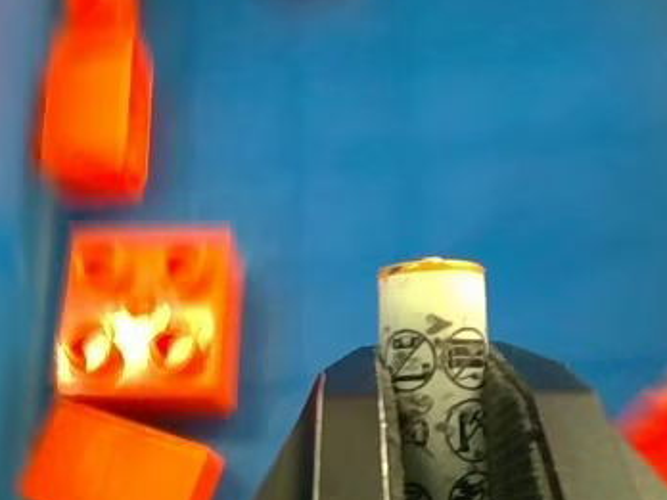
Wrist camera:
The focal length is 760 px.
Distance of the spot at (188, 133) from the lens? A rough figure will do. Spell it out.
eighteen centimetres
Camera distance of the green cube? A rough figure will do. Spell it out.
not found
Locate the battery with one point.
(436, 456)
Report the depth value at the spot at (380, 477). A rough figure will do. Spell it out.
seven centimetres
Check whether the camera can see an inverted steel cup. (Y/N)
N
